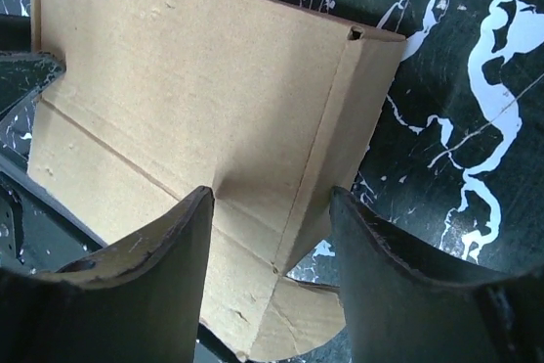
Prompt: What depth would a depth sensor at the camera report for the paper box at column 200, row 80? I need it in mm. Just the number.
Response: 148

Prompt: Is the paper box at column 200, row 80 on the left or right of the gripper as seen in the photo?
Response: left

